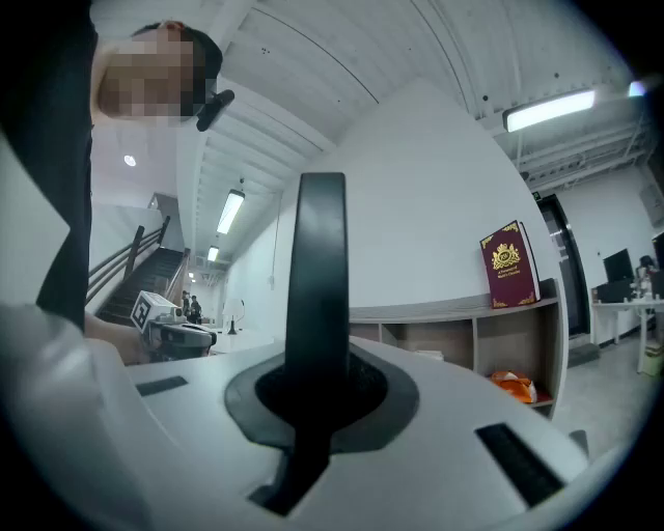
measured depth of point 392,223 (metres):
0.73
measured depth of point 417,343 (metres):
0.53
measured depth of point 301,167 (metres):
1.72
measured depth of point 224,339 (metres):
1.07
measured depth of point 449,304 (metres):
0.47
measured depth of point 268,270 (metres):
1.81
